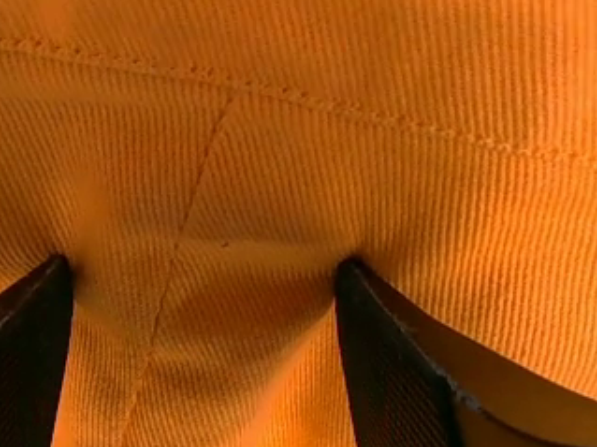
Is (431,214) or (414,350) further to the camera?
(431,214)

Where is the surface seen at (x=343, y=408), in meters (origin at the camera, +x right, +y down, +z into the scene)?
(0.010, 0.042, 0.171)

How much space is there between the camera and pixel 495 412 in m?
0.08

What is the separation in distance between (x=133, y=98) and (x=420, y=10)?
0.174 ft

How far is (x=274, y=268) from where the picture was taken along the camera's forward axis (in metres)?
0.15

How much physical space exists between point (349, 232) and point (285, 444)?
0.193 ft

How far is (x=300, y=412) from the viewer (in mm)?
170

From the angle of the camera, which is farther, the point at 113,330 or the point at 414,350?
the point at 113,330

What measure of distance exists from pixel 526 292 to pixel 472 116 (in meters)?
0.04

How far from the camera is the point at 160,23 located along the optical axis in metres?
0.13

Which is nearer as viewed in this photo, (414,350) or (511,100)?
(414,350)

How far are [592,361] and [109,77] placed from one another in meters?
0.11

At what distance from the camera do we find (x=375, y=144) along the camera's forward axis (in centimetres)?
13.7

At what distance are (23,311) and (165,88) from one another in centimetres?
4.8

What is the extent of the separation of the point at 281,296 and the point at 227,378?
0.90 inches

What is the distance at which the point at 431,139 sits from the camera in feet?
0.44

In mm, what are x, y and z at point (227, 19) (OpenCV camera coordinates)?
(-13, -36, 128)

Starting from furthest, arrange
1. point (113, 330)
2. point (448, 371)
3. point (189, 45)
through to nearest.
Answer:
point (113, 330)
point (189, 45)
point (448, 371)

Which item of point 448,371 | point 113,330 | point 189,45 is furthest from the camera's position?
point 113,330

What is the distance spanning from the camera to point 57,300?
128mm

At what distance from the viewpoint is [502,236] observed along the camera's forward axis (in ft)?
0.47

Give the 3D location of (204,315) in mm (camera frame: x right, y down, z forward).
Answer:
(-20, 19, 153)

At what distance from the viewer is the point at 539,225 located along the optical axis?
5.68 inches
